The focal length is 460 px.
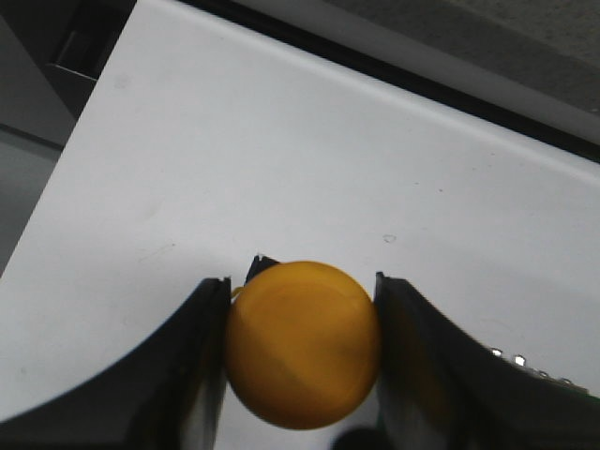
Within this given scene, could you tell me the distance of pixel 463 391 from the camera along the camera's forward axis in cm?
7.1

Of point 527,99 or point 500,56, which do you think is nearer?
point 500,56

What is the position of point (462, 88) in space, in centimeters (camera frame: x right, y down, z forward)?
(12.2, -8.7, 34.8)

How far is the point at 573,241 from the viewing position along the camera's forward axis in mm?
353

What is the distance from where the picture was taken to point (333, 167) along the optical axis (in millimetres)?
335

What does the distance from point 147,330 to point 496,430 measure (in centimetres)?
26.4

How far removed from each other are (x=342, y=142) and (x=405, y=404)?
260 millimetres

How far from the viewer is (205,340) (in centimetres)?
8.9

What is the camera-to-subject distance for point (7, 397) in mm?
269

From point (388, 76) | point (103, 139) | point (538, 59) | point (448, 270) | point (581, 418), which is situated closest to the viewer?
point (581, 418)

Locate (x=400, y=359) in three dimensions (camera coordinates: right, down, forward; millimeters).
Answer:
(21, 33, 99)

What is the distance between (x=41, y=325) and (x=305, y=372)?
0.790ft

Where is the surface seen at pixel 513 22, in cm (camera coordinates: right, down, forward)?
(12.3, -10.5, 26.8)

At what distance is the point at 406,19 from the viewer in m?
0.28

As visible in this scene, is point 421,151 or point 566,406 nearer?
point 566,406

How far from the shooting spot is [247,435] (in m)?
0.29

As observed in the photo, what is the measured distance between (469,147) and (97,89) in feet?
0.90

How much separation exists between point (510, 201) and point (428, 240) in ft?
0.24

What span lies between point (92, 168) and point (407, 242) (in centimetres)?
22.2

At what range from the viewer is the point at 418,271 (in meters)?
0.33

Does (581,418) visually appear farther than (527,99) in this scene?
No

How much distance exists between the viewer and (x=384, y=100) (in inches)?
13.93

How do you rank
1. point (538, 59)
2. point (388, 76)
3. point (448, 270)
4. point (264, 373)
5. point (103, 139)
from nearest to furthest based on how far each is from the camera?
point (264, 373)
point (538, 59)
point (103, 139)
point (448, 270)
point (388, 76)
